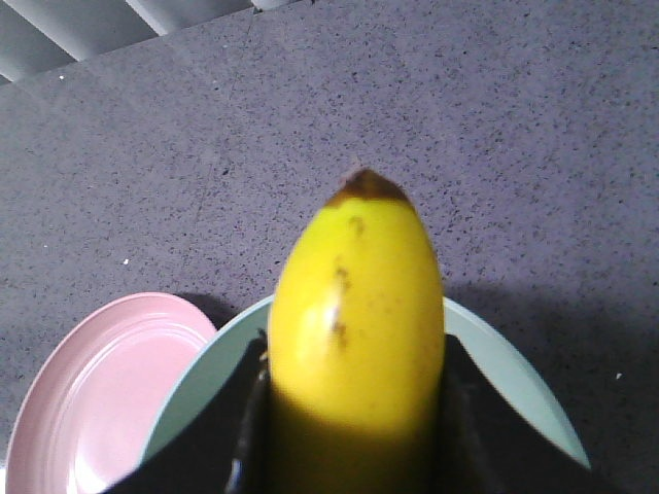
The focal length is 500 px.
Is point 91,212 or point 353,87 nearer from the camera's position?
point 353,87

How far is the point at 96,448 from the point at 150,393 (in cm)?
5.7

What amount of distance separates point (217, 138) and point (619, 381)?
14.79 inches

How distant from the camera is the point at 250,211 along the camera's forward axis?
0.417m

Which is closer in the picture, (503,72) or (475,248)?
(475,248)

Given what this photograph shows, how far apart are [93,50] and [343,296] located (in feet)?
2.374

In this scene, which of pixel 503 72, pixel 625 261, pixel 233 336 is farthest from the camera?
pixel 503 72

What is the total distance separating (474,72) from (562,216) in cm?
13.8

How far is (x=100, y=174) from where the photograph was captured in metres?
0.538

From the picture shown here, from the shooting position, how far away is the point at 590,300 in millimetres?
276

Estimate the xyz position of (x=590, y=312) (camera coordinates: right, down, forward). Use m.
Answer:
(0.138, 0.041, 0.273)

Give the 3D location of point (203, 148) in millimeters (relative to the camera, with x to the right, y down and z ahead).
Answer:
(-124, -83, 481)

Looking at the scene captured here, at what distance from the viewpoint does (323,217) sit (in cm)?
9.0

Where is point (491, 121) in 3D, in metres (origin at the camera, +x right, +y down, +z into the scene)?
(0.110, -0.080, 0.353)

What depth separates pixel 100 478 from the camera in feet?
1.172

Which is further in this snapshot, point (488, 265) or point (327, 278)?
point (488, 265)

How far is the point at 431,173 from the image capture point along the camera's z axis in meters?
0.356

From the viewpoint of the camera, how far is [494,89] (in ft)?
1.194

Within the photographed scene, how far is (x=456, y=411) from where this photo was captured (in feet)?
0.260

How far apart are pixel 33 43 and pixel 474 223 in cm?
67.1

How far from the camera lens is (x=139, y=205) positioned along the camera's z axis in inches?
19.10

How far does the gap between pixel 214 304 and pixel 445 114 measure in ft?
0.739

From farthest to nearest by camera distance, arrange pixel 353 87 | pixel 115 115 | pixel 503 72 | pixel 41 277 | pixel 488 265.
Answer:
1. pixel 115 115
2. pixel 41 277
3. pixel 353 87
4. pixel 503 72
5. pixel 488 265
